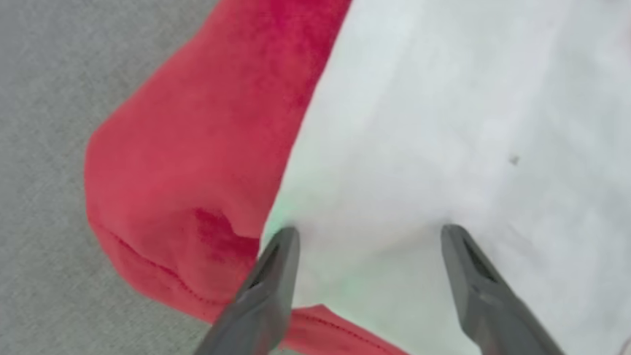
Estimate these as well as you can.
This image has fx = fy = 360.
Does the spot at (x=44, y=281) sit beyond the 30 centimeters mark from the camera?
nope
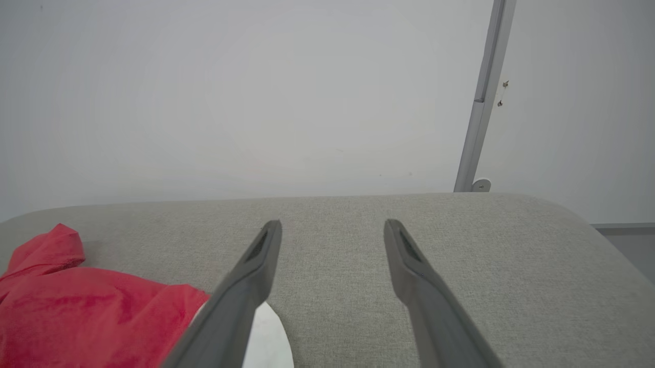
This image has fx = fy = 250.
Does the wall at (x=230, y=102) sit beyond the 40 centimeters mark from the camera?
yep
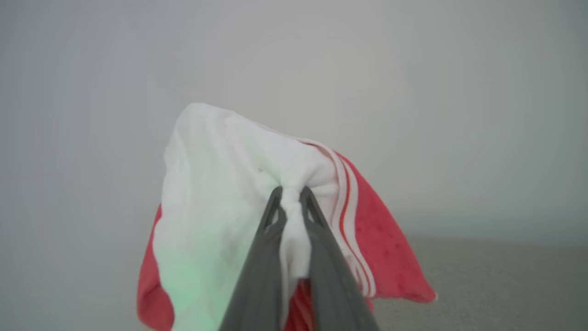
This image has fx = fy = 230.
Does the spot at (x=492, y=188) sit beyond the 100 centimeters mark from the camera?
nope
